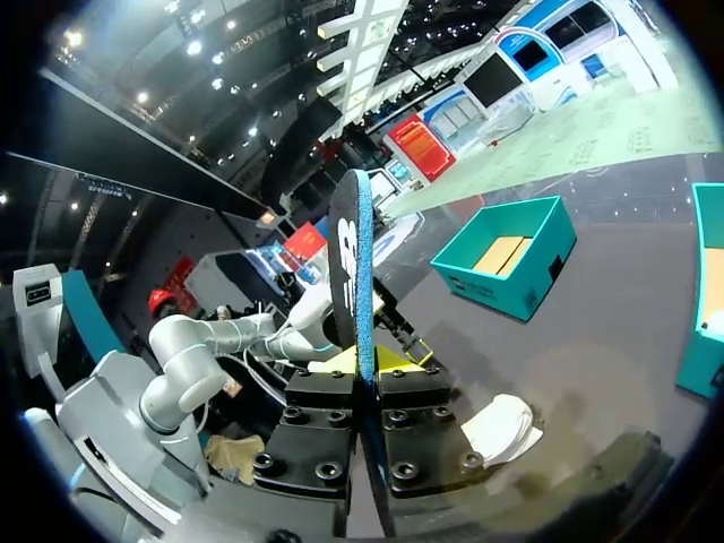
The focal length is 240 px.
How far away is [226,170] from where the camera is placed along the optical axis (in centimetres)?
614.5

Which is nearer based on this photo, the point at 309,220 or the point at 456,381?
the point at 456,381

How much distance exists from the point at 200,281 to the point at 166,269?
8.025 ft

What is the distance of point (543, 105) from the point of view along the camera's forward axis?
155.84 inches

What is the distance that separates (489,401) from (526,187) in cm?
317.7

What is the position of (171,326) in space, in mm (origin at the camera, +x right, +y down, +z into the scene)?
(-396, 133, 352)

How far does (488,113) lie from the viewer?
548.7 cm

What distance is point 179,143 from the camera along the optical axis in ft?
12.901

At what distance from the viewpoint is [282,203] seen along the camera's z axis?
7589 mm

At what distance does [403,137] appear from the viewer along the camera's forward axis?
661.9 centimetres

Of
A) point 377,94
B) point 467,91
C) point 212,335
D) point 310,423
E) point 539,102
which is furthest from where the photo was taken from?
point 377,94

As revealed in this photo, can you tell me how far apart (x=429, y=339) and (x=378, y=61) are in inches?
325.32

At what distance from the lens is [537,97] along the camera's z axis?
396.1 centimetres

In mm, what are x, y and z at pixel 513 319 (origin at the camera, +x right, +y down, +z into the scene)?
(352, 143, 492)

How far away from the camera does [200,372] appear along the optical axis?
0.347 m

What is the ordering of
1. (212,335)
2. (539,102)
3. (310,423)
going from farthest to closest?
(539,102)
(212,335)
(310,423)

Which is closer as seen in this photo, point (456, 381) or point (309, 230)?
point (456, 381)

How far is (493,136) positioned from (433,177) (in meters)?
2.306

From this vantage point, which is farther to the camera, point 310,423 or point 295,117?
point 295,117

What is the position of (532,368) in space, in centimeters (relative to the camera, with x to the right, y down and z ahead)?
(32.0, 20.9, 35.1)

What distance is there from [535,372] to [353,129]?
852.2 cm

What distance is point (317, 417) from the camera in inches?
2.73

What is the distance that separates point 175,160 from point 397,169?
6.564m
